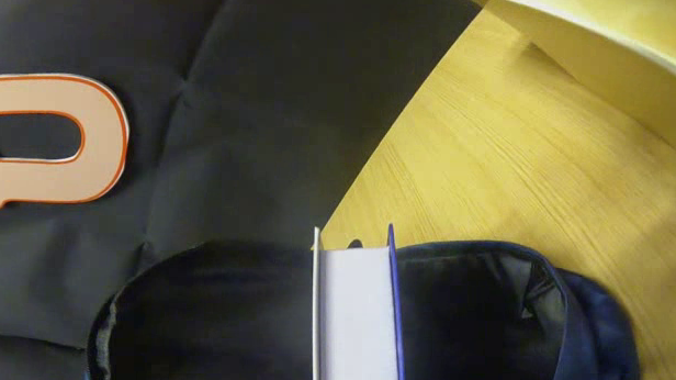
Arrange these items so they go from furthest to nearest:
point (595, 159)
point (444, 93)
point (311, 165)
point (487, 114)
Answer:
point (311, 165) → point (444, 93) → point (487, 114) → point (595, 159)

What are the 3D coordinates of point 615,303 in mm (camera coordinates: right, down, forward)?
(188, 73, 175)

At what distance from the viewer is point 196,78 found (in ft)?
1.385

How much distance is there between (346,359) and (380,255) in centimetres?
5.0

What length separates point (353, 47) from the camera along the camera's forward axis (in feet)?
1.514

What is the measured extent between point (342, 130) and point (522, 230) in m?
0.347

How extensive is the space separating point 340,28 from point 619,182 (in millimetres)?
380

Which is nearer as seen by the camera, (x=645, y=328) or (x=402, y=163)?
(x=645, y=328)

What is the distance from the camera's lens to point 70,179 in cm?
45.4

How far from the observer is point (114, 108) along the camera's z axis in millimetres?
401

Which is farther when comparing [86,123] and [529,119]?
[86,123]

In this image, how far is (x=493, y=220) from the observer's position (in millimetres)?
340

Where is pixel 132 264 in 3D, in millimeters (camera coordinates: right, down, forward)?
(-390, 136, 579)

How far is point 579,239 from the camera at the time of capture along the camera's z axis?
0.800ft

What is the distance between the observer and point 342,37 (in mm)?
444

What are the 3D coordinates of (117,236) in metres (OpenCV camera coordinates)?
(-0.401, 0.073, 0.557)

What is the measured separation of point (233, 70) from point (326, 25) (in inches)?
5.33

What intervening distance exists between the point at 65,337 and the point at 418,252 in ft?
2.383

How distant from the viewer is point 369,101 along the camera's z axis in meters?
0.541

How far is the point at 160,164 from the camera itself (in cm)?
49.8

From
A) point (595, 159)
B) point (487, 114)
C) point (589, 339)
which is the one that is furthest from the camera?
point (487, 114)

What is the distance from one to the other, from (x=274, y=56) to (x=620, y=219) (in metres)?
0.432

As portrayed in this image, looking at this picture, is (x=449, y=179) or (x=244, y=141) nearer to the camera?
(x=449, y=179)
